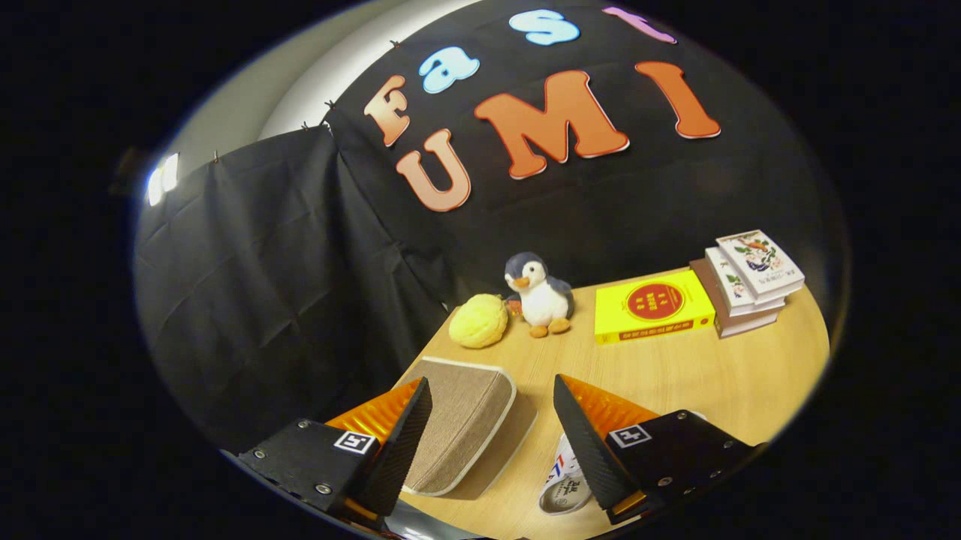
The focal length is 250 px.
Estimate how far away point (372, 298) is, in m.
1.01
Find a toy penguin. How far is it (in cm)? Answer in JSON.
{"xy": [542, 296], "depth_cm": 55.6}
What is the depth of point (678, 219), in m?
0.50
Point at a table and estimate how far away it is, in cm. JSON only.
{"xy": [676, 375], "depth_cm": 29.9}
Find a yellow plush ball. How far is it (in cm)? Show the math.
Pixel: (478, 321)
Endpoints: (449, 321), (507, 321)
Size in pixels = 507 - 449 = 58 px
Actual size ≈ 15.3 cm
Depth = focal length × actual size / size in pixels = 250 × 15.3 / 58 = 65.9 cm
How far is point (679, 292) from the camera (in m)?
0.42
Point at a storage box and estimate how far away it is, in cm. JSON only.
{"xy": [458, 420], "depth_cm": 25.9}
